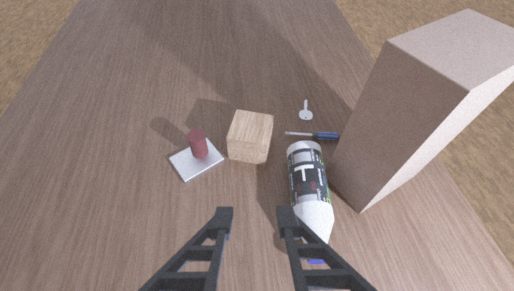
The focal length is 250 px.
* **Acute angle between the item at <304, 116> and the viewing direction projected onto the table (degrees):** 6
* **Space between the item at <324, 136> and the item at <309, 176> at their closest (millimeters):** 47
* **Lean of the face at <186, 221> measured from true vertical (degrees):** 90
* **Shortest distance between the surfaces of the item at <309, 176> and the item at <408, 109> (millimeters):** 8
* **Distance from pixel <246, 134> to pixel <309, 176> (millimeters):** 122
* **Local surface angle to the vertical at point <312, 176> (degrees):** 89
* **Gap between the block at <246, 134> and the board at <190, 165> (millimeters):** 9
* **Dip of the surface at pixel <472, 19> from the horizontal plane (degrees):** 0
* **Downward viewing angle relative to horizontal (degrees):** 53
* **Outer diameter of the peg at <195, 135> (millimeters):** 30
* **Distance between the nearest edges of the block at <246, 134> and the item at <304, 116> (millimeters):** 79
